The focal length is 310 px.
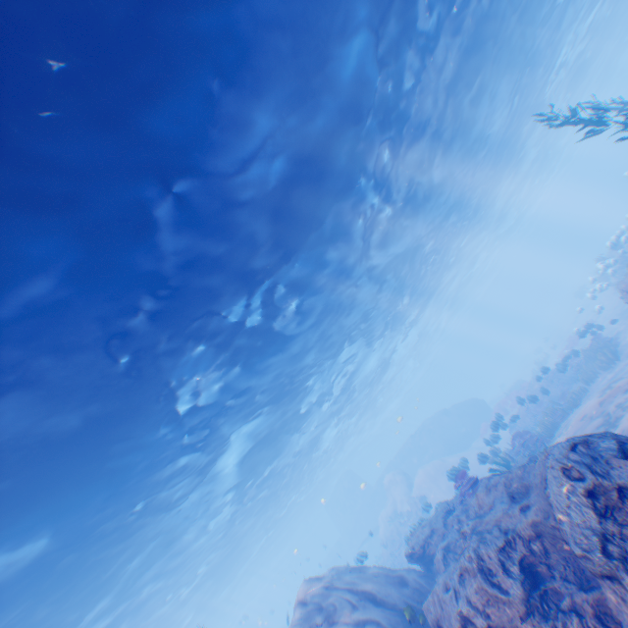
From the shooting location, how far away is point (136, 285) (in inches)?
316

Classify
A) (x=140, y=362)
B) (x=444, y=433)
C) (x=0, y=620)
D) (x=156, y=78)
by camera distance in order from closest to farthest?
(x=156, y=78), (x=140, y=362), (x=0, y=620), (x=444, y=433)

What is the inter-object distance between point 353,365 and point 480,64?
20.6m

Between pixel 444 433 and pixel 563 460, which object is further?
pixel 444 433

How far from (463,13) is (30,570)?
25.5 metres

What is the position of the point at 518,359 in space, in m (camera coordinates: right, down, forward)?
(36.53, 8.15, 56.06)

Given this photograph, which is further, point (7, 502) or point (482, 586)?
point (7, 502)

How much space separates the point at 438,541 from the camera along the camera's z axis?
1009 cm

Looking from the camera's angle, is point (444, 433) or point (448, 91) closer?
point (448, 91)

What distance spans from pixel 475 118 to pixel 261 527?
41.2 meters

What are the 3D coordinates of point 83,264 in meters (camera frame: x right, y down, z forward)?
(-5.02, -1.08, 6.84)

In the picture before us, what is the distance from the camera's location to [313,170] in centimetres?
1048

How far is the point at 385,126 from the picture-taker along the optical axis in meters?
12.1

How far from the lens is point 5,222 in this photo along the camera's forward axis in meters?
5.54

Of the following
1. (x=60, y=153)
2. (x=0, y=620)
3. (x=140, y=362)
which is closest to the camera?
(x=60, y=153)

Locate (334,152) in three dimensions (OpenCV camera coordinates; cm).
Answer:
(69, -553, 1076)

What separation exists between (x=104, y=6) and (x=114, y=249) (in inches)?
167

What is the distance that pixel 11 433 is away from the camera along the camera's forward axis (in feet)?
25.3

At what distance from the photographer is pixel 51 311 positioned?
688cm

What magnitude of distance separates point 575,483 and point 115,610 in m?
24.7

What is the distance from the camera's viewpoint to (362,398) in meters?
37.3

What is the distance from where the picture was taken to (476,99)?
16.6m

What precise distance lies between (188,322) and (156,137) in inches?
209
